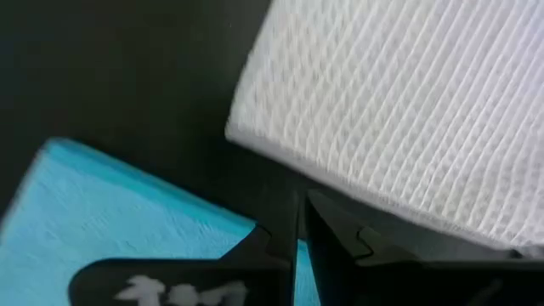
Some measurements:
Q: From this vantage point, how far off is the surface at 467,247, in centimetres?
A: 15.9
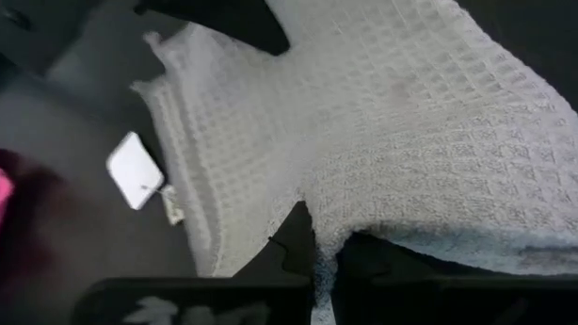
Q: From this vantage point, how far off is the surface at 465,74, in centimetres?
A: 13.0
